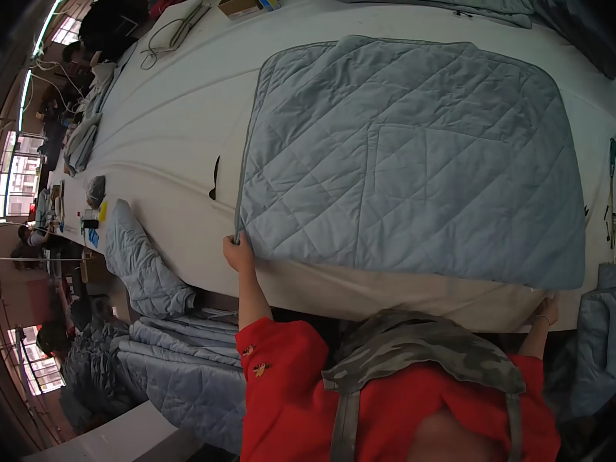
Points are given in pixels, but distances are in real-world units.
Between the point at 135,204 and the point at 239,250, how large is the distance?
646 millimetres

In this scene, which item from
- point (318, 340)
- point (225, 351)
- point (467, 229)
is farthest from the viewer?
point (225, 351)

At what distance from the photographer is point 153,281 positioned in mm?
704

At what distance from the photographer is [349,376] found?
23.0 centimetres

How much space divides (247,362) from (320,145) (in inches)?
20.52

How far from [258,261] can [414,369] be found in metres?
0.568

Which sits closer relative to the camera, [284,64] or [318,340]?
[318,340]

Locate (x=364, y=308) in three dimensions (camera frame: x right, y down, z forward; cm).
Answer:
(14.2, 19.4, 56.1)

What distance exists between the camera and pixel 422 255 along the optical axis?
1.575ft

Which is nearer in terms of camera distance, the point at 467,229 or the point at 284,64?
the point at 467,229

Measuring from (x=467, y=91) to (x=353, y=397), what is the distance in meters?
0.718

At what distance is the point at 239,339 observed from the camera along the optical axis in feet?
1.272

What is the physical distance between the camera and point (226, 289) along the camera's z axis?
694mm

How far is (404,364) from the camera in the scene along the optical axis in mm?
194

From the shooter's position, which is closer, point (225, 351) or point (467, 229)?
point (467, 229)

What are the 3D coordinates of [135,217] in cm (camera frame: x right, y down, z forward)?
(-74.5, -6.8, 82.3)

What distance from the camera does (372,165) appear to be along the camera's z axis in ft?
1.787

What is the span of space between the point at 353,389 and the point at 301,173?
1.686ft

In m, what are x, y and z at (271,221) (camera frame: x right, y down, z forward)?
(-0.095, -0.026, 0.616)

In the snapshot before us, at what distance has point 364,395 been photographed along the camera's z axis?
187 mm

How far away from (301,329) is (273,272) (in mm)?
294

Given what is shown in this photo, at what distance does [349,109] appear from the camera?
0.557 meters

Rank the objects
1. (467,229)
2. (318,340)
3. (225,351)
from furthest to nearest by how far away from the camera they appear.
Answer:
(225,351) > (467,229) > (318,340)
